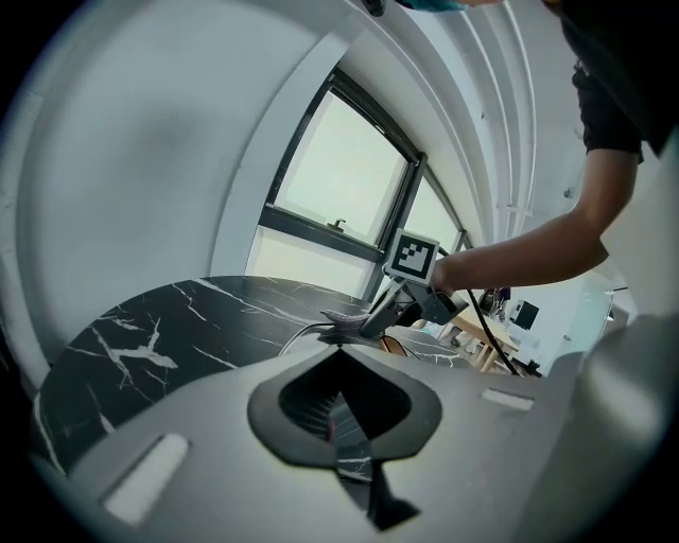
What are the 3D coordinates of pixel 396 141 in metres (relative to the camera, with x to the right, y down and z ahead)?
(0.388, -0.841, 0.862)

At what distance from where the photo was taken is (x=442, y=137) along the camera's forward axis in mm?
752

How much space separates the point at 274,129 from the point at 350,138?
25.36 inches

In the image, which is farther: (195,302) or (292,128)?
(292,128)

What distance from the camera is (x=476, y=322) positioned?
884 millimetres

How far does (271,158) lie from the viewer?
350mm

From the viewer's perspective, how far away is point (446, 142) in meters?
0.781

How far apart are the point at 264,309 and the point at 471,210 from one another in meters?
2.178

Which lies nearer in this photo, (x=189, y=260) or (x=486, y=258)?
(x=486, y=258)

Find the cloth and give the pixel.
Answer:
(342, 314)

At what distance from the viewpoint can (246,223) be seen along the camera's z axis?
0.379m

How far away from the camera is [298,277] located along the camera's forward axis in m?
0.922

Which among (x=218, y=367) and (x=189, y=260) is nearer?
(x=218, y=367)

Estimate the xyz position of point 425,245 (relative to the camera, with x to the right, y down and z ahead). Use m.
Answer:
(0.124, -0.032, 0.207)

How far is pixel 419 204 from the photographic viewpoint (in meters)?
1.309

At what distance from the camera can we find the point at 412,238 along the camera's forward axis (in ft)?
0.703

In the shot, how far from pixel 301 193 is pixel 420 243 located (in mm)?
738

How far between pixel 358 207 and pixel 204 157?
34.17 inches
